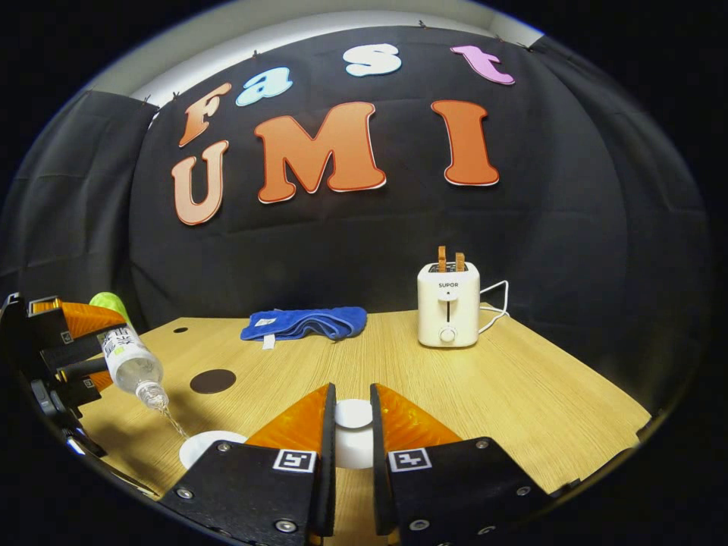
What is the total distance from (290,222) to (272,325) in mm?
312

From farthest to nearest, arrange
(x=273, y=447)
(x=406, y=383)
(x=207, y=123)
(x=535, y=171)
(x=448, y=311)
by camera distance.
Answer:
(x=207, y=123) > (x=535, y=171) > (x=448, y=311) > (x=406, y=383) > (x=273, y=447)

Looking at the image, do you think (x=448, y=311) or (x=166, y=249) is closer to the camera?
(x=448, y=311)

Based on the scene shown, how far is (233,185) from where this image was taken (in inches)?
23.83

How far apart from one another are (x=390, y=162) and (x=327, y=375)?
54.2 cm

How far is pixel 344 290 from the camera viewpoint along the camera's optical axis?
0.631m

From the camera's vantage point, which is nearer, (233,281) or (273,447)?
(273,447)

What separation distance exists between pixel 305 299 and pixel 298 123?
0.581m

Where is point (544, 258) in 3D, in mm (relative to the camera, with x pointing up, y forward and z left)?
(46, 509, -483)

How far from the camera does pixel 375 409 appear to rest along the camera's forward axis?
0.363ft

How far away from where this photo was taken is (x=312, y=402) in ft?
0.391

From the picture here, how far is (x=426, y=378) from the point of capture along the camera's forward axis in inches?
12.60

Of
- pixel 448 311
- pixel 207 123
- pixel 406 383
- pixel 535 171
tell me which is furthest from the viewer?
pixel 207 123

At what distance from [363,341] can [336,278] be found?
0.214 m

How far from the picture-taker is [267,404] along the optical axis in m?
0.275

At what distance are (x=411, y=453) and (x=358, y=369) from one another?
323 millimetres

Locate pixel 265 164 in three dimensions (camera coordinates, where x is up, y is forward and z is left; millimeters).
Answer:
(353, 582, 276)

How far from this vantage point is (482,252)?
54.9cm

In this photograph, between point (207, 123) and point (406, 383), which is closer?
point (406, 383)

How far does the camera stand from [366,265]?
60.6 cm

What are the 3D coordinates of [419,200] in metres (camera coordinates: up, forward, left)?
(0.197, 0.545, -0.135)

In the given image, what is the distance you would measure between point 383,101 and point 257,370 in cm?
78.9

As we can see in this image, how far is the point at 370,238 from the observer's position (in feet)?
1.929
